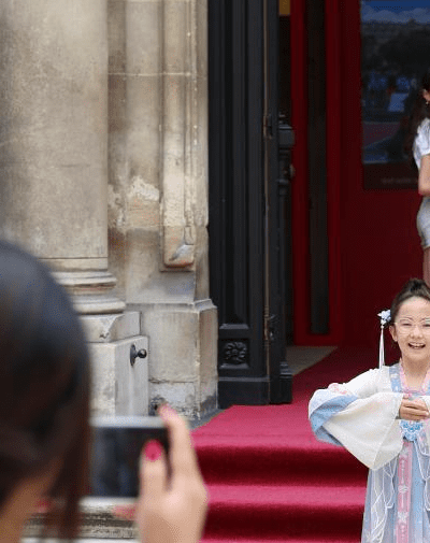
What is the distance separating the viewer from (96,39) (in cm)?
647

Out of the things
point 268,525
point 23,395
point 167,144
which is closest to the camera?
point 23,395

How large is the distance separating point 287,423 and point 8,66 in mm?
1923

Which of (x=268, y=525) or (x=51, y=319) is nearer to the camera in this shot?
(x=51, y=319)

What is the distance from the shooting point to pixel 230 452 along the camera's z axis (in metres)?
5.99

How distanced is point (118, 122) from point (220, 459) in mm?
1697

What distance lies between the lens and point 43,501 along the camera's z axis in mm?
1332

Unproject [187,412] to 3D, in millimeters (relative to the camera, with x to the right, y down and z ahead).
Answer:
(-120, 620, 6769)

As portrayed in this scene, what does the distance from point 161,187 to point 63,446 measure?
5.61 metres

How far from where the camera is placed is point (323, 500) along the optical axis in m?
5.63

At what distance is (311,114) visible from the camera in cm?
1098

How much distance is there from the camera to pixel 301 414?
22.6ft

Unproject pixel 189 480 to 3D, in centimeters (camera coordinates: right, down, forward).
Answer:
(-2, 19, 141)

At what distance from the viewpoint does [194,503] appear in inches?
55.3

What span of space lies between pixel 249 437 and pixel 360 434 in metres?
2.03

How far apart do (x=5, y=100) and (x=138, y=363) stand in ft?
4.12

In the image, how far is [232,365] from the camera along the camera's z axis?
7273 millimetres

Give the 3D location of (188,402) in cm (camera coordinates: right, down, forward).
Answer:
(-12, 58, 678)

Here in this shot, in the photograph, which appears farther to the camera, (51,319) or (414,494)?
(414,494)

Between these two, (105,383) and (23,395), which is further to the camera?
(105,383)

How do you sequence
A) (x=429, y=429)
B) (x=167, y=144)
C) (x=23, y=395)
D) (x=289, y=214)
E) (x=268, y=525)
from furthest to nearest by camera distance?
(x=289, y=214) > (x=167, y=144) > (x=268, y=525) > (x=429, y=429) > (x=23, y=395)

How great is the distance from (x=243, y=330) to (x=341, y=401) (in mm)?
3012

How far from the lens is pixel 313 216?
11022 millimetres
